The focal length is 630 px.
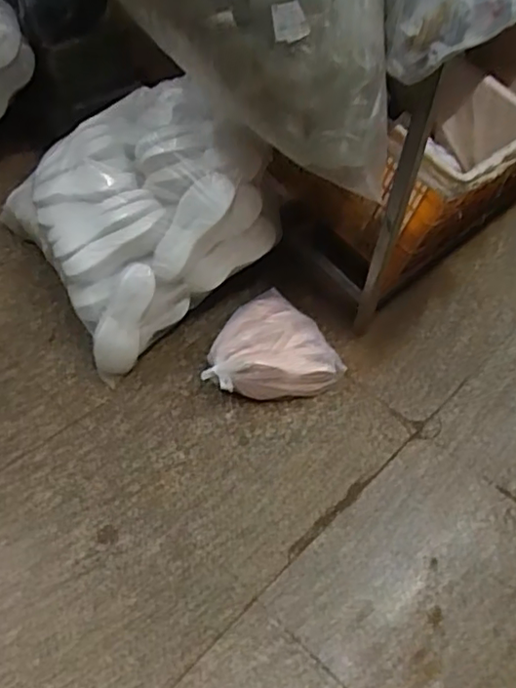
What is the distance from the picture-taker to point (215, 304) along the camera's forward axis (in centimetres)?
186.2

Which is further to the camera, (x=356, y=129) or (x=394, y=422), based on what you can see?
(x=394, y=422)

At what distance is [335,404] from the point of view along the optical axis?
5.382ft

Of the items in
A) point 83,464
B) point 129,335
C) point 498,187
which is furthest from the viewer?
point 498,187

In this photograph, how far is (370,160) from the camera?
129.7 centimetres

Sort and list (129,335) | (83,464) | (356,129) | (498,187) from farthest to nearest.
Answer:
(498,187), (129,335), (83,464), (356,129)

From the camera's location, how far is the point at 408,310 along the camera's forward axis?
1.865m

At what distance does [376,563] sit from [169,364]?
73.0 cm

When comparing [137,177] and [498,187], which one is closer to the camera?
[137,177]

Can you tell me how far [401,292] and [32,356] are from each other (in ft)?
3.593

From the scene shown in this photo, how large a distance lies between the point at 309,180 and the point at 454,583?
106.4 cm

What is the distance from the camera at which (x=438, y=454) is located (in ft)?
5.105

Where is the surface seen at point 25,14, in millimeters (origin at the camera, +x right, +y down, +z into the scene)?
(-810, -1151, 2213)

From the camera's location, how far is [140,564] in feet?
4.329

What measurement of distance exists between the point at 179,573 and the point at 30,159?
158.2cm

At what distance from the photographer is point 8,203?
1.867 meters

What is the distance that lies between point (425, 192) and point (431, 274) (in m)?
0.473

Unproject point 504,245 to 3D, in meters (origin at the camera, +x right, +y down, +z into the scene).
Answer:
(0.828, -0.331, 2.087)

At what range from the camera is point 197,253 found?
1.595m

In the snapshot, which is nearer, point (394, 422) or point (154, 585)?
point (154, 585)

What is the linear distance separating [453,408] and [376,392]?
209 millimetres

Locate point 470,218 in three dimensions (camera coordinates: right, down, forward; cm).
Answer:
(63.9, -37.8, 187.0)

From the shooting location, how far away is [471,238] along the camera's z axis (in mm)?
2118
